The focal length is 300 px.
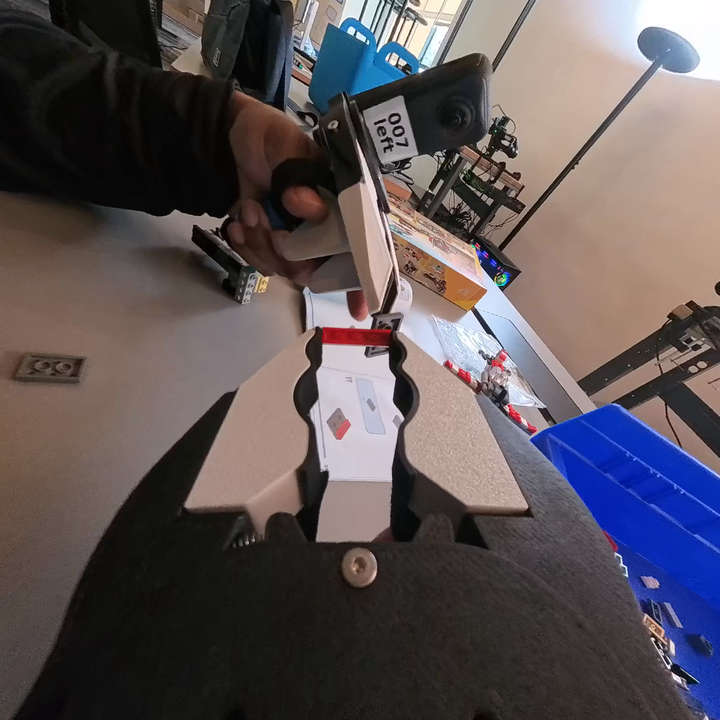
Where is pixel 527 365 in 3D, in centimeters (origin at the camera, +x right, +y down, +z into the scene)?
(26.0, 0.9, 46.9)

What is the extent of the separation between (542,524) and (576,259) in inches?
123.51

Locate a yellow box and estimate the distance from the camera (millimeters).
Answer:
(440,257), 464 millimeters

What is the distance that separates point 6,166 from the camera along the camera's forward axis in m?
0.210

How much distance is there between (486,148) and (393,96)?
2.949 metres

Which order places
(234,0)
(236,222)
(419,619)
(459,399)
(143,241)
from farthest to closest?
(234,0)
(143,241)
(236,222)
(459,399)
(419,619)

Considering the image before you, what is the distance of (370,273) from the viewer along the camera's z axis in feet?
0.467

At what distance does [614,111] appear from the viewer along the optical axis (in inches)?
82.28

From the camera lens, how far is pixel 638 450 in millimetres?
241

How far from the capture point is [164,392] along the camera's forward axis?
183mm

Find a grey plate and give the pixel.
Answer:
(386, 323)

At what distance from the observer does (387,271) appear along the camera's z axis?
0.149 meters

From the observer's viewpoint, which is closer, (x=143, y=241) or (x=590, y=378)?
(x=143, y=241)

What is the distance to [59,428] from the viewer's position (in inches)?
5.81

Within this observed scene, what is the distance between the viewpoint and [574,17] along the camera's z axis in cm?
268.9

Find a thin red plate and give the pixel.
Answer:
(350, 336)

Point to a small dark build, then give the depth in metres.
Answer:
(237,272), 0.254 metres

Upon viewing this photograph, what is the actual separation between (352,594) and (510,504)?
0.126 feet

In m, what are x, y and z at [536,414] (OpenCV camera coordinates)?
(0.221, 0.069, 0.379)

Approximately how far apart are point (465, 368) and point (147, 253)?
342mm

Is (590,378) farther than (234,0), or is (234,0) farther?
(590,378)
